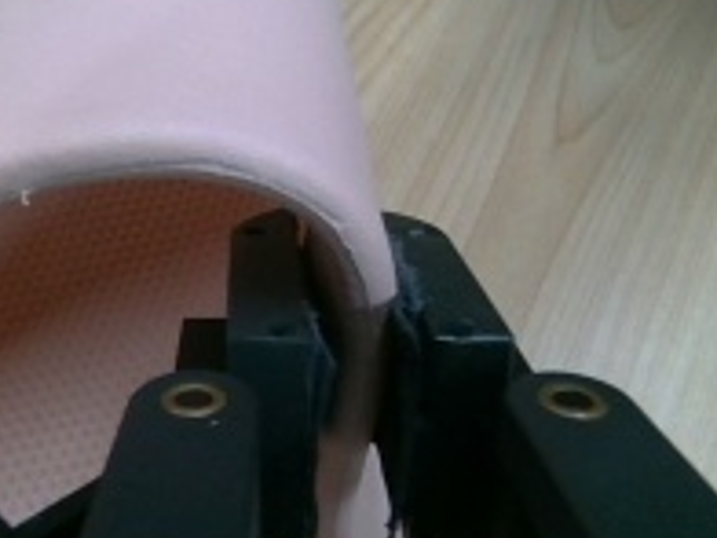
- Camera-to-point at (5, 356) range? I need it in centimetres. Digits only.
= 13.0
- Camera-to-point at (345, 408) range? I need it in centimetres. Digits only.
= 9.2
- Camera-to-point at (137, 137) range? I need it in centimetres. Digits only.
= 6.7
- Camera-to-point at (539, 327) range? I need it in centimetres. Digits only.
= 18.4
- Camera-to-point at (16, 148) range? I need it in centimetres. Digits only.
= 6.5
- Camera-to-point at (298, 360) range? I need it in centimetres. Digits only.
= 7.7
